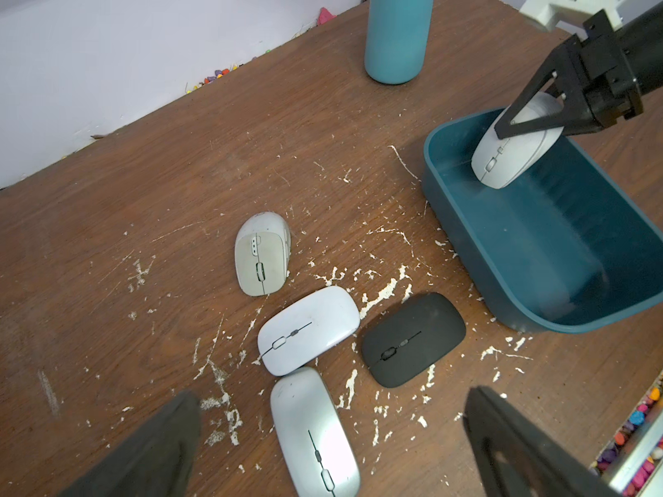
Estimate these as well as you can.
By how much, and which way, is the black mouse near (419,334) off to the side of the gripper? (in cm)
Best guess: 9.2 cm to the right.

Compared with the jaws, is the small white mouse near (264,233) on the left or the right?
Left, I think.

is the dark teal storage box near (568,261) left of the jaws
no

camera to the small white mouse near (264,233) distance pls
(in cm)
It's about 32.0 cm away.

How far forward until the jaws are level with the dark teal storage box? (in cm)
Something like 21.5 cm.

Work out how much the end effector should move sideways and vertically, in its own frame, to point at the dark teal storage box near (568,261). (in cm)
Move 27.8 cm to the right and 7.3 cm down.

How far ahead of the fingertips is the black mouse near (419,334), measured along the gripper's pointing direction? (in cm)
Looks like 14.7 cm.

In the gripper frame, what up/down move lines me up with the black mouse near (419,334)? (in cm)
The TCP, moving up or down in the gripper's own frame to center on the black mouse near (419,334), needs to go 11.1 cm down.

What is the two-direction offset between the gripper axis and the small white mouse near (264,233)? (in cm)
The in-plane displacement from the gripper axis to the small white mouse near (264,233) amounts to 7.1 cm to the left and 4.6 cm down.

